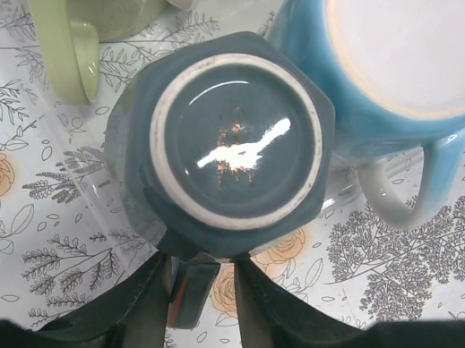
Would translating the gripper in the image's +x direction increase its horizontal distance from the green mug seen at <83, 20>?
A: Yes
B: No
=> A
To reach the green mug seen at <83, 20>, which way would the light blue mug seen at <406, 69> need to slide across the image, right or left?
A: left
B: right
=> A
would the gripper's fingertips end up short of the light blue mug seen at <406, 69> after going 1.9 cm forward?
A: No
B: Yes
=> B
